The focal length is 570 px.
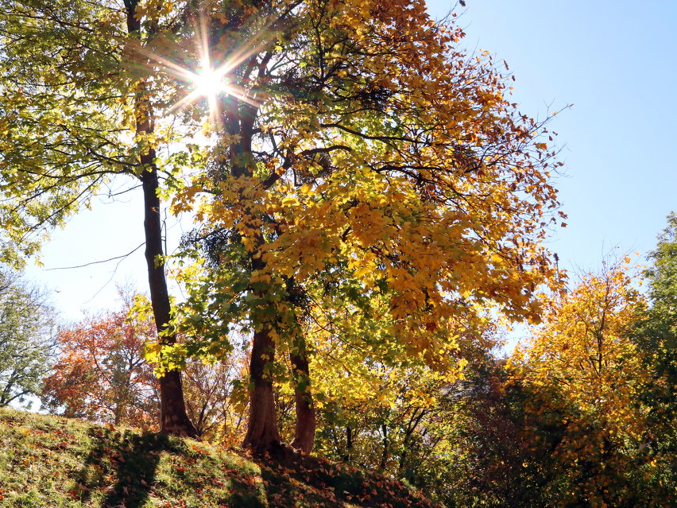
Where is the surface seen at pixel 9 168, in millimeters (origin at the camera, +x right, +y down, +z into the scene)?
(-6037, -1562, 10010)

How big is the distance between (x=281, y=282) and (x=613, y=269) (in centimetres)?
2002

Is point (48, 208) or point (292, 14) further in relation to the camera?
point (48, 208)

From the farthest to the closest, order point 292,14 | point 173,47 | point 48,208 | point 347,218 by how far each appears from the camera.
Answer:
point 48,208, point 292,14, point 173,47, point 347,218

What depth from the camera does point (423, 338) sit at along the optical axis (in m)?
6.75

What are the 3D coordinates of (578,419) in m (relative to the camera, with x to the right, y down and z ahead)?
(8.20, 5.70, 20.71)

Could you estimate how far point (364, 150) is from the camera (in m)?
11.1

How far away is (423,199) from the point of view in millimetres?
10068

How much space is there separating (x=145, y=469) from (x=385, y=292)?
4.89 m

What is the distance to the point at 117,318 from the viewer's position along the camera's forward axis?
112 feet

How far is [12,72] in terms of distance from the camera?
11.4 metres

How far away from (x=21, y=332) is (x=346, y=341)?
2834 cm

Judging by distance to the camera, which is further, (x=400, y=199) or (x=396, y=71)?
(x=396, y=71)

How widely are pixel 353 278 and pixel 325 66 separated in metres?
3.95

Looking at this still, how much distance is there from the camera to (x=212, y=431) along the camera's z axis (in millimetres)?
31708

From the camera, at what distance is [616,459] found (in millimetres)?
20584

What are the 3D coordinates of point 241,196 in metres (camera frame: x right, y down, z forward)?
(-1.53, -0.90, 8.95)

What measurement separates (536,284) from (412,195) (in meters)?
2.25

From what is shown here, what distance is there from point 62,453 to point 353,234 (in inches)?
215

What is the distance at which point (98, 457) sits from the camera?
8.51 meters

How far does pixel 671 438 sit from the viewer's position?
20526 millimetres

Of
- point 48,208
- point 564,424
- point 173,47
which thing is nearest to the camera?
point 173,47

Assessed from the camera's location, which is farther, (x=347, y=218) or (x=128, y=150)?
(x=128, y=150)
